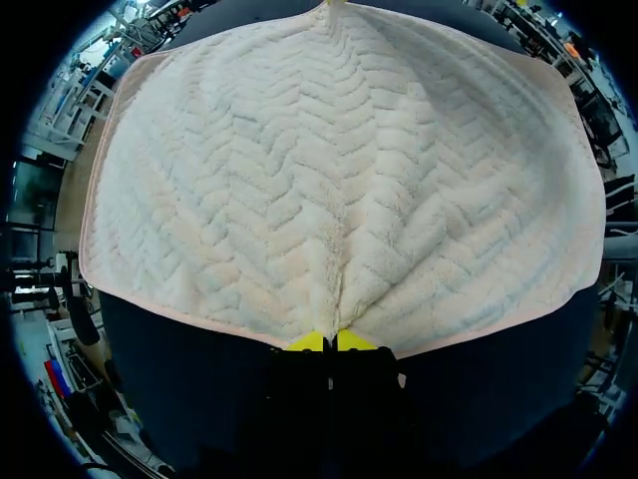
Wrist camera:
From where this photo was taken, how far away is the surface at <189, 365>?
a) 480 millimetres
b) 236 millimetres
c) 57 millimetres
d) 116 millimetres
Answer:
d
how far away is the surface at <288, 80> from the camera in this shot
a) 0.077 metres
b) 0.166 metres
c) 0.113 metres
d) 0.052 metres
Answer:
c
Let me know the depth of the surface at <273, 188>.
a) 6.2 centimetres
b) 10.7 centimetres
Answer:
b
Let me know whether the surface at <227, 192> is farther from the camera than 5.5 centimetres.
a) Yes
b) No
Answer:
a
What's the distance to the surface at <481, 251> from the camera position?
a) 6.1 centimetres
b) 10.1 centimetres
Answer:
b
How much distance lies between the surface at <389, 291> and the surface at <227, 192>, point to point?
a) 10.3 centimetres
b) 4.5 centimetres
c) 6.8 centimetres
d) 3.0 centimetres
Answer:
a
